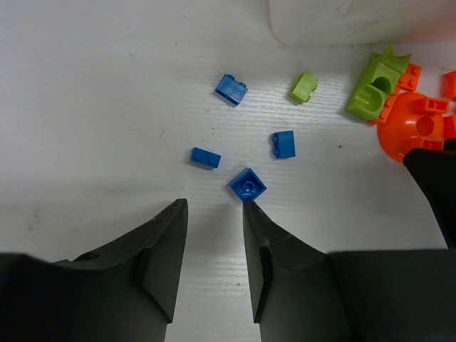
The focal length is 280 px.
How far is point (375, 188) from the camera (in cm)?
18.2
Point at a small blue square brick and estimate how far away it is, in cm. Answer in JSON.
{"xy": [282, 139], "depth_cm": 16.2}
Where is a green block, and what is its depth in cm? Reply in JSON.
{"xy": [306, 85], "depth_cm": 16.2}
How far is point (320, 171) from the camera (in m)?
0.175
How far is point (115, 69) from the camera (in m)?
0.152
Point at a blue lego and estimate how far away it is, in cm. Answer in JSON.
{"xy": [233, 90], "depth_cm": 15.7}
